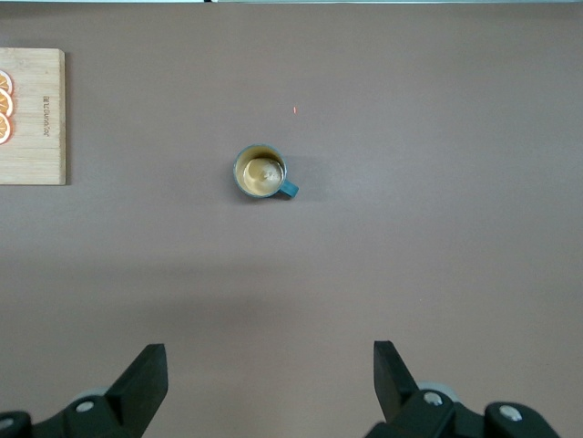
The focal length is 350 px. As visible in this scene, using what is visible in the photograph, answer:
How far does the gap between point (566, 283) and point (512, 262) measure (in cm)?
10.8

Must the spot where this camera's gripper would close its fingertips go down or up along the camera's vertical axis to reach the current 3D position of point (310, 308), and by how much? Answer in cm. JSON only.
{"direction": "down", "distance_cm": 10.1}

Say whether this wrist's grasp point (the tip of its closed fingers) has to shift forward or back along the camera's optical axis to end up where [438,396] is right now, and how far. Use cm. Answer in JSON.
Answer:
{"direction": "back", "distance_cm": 5.9}

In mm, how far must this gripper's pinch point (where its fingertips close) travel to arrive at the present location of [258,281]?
485

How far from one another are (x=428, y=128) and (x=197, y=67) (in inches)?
17.12

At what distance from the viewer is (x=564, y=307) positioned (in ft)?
2.12

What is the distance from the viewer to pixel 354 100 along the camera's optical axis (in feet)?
2.09

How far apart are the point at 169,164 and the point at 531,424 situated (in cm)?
63.7

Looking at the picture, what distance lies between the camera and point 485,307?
2.117 ft

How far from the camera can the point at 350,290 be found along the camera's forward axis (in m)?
0.64

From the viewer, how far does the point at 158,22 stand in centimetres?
63.4

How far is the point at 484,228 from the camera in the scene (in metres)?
0.64

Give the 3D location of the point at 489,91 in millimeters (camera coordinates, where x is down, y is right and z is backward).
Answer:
(-235, 358, -639)

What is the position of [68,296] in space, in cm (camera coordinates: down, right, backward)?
(13.9, -41.3, -64.1)

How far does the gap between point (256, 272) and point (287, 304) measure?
0.08m

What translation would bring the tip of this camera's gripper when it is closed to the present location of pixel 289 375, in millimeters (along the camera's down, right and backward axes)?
(225, 2, -482)

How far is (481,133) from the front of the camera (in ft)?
2.10

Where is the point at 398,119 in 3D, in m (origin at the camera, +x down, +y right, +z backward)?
(-0.184, 0.190, -0.639)

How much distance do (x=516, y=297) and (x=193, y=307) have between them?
0.59 meters

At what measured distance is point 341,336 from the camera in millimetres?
645

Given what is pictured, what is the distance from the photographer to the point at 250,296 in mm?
643

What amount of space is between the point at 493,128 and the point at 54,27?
2.688ft
